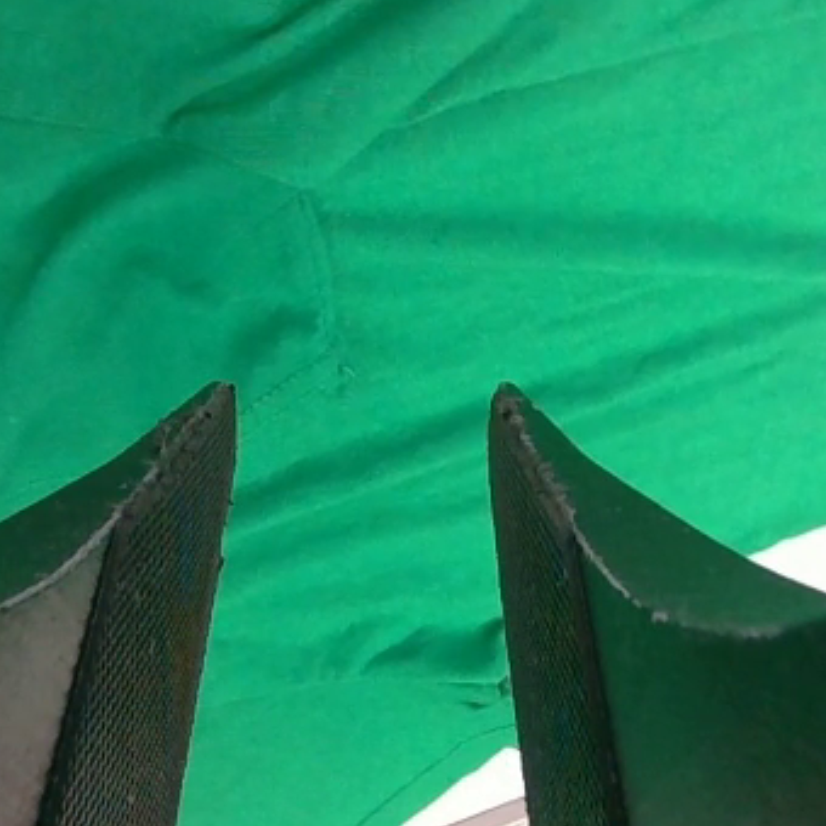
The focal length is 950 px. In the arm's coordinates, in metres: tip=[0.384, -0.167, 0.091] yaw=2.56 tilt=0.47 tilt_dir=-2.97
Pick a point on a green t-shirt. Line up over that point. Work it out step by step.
Green t-shirt: pixel (705, 59)
Where the gripper would land: (246, 238)
Gap right in the picture ≈ 0.115 m
Gap up in the picture ≈ 0.029 m
Picture right, in the arm's axes = (cos(yaw), sin(yaw)) = (cos(2.56), sin(2.56)) = (-0.836, 0.549)
Picture up, in the arm's axes = (-sin(yaw), cos(yaw)) = (-0.549, -0.836)
Move = gap right × picture right + gap up × picture up = 0.115 × (-0.836, 0.549) + 0.029 × (-0.549, -0.836) = (-0.112, 0.039) m
Target = tip + move = (0.384, -0.167) + (-0.112, 0.039) = (0.272, -0.128) m
Distance to move = √((-0.112)² + 0.039²) = 0.119 m
Lined up to begin with (within 0.02 m)? 0.119 ≥ 0.02, so no
